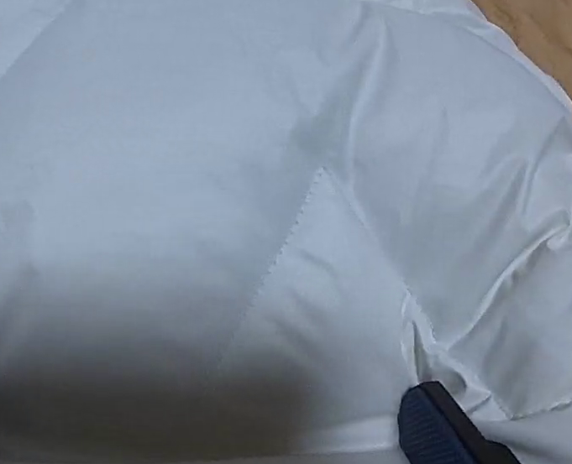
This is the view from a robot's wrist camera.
Say whether the spot at (291, 299) is located less than 12 inches from the camera that shot this.
yes
the spot at (270, 461) further than 2 inches from cam
yes
Find the distance between the spot at (173, 242) and the camera.
The spot at (173, 242) sits about 4.7 inches away.
